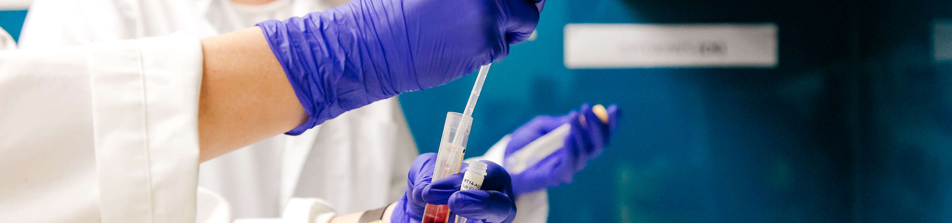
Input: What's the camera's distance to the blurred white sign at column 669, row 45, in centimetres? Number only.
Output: 64.0
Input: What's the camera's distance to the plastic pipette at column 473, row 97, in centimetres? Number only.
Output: 37.0
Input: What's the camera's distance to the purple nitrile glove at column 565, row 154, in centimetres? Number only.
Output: 45.9
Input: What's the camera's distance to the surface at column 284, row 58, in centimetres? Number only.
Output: 32.6
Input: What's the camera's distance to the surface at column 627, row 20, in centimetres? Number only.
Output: 64.2
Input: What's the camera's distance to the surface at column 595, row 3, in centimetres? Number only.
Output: 64.8
